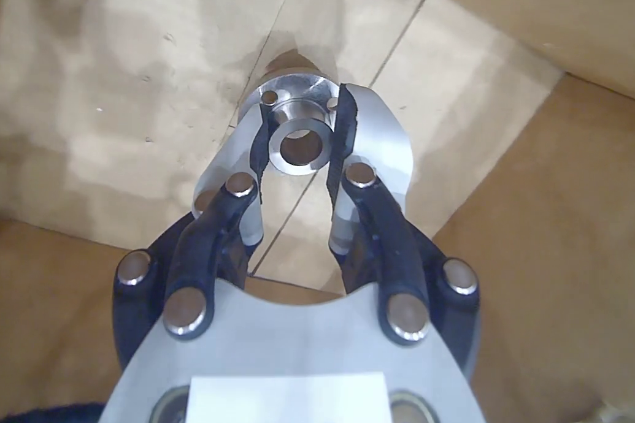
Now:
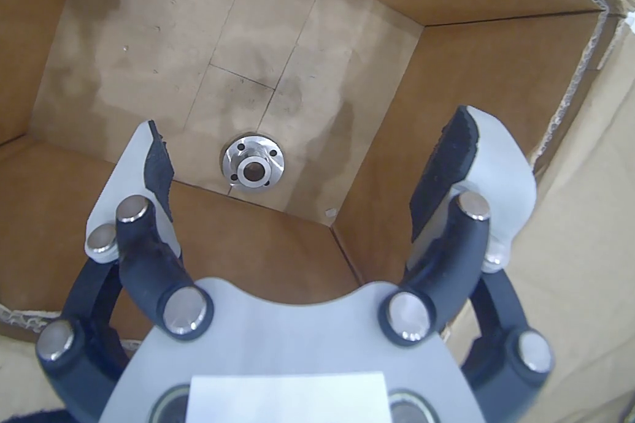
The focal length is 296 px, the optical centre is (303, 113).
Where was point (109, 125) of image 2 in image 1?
[92, 204]
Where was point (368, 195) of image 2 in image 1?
hidden
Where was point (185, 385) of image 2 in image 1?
on the gripper
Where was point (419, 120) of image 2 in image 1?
[543, 241]
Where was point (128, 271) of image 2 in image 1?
on the gripper
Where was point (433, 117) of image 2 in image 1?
[572, 254]
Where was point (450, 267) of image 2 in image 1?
on the gripper
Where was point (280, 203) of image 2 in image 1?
[318, 283]
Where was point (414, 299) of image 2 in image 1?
on the gripper
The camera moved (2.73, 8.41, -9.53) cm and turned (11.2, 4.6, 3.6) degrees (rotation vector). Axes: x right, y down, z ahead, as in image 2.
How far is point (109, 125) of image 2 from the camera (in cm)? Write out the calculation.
Same point in image 1: (92, 204)
Lens distortion: small
With the camera's turn undone = (92, 204) rotated by (-11.2, -4.6, -3.6) degrees = (40, 298)
Shift in y = 298 − 125 = 173 px
Pixels from centre = 298 − 113 = 185 px
Depth = (focal length × move down − pixels from centre × move ahead) ÷ shift = (296 × 8.41 − 185 × (-9.53)) ÷ 173 = (2489.36 − (-1763.05)) ÷ 173 = 4252.41 ÷ 173 = 24.6 cm
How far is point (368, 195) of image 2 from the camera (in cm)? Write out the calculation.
Same point in image 1: hidden, so can't triangulate
Depth by eye ≈ 27.0 cm
